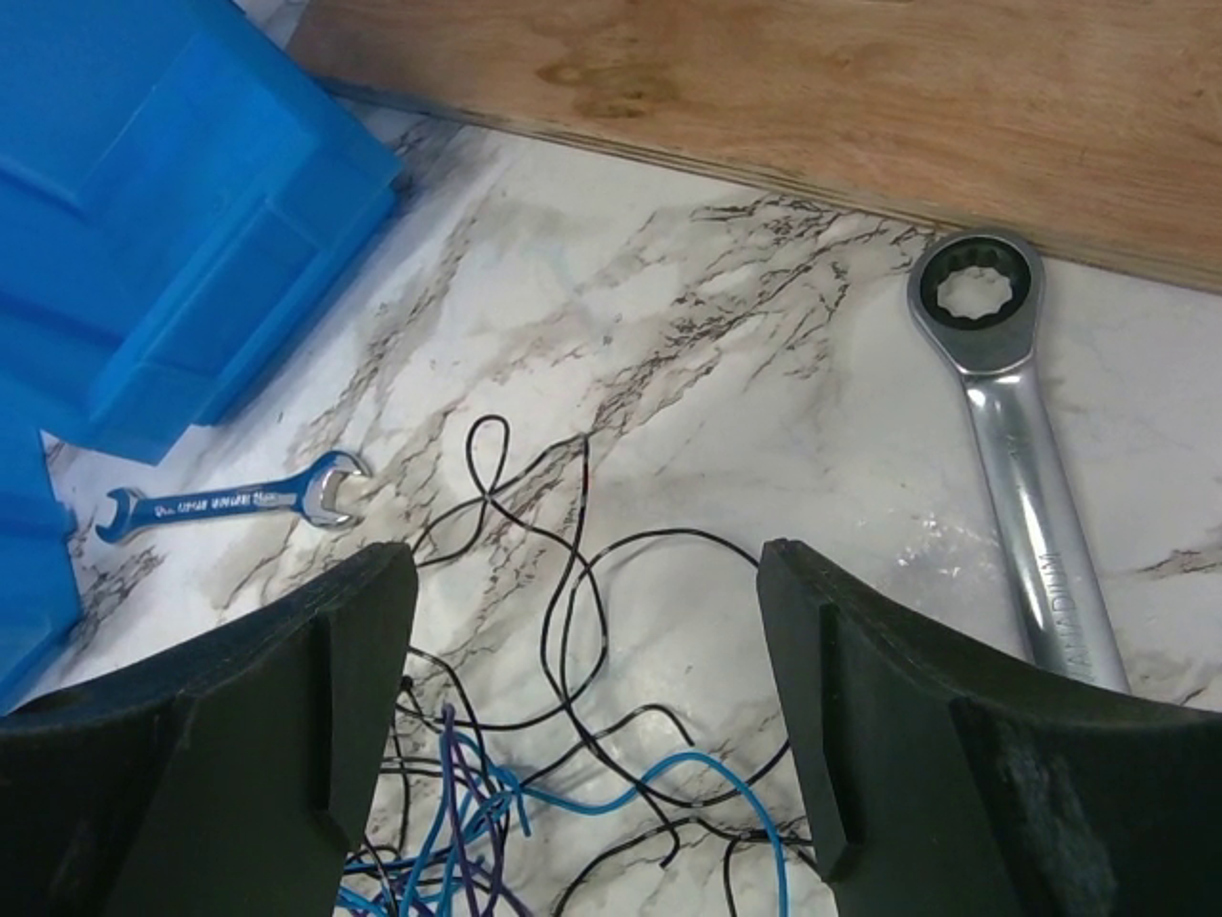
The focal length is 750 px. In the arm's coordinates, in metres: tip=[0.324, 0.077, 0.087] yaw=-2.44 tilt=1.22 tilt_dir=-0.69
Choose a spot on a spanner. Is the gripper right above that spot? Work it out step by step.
Spanner: pixel (990, 348)
Spot straight below the gripper: (705, 601)
Error right in the image ≈ 0.081 m
Error up in the image ≈ 0.056 m
Image right, in the arm's axes = (cos(yaw), sin(yaw)) = (cos(-2.44), sin(-2.44)) = (-0.764, -0.645)
Image up, in the arm's axes = (-sin(yaw), cos(yaw)) = (0.645, -0.764)
Move = error right · image right + error up · image up = 0.081 · (-0.764, -0.645) + 0.056 · (0.645, -0.764) = (-0.026, -0.095) m
Goal = tip + move = (0.324, 0.077) + (-0.026, -0.095) = (0.298, -0.018) m
Length of the move = √((-0.026)² + (-0.095)²) = 0.098 m
Lined up (within 0.02 m)? 0.098 ≥ 0.02, so no
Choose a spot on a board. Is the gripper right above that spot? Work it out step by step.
Board: pixel (1058, 123)
Spot straight below the gripper: (705, 601)
Error right in the image ≈ 0.106 m
Error up in the image ≈ 0.112 m
Image right, in the arm's axes = (cos(yaw), sin(yaw)) = (cos(-2.44), sin(-2.44)) = (-0.764, -0.645)
Image up, in the arm's axes = (-sin(yaw), cos(yaw)) = (0.645, -0.764)
Move = error right · image right + error up · image up = 0.106 · (-0.764, -0.645) + 0.112 · (0.645, -0.764) = (-0.009, -0.154) m
Goal = tip + move = (0.324, 0.077) + (-0.009, -0.154) = (0.315, -0.077) m
Length of the move = √((-0.009)² + (-0.154)²) = 0.154 m
Lined up (within 0.02 m)? 0.154 ≥ 0.02, so no
